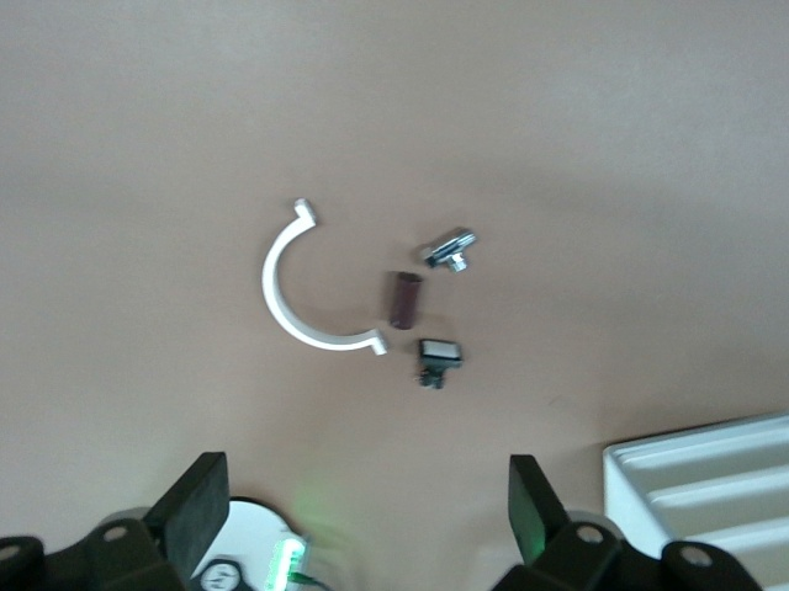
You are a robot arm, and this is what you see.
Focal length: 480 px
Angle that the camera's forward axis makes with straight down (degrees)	23
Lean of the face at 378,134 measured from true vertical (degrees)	90
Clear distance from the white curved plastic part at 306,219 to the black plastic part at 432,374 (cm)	4.1
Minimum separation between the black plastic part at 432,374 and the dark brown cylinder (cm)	3.2
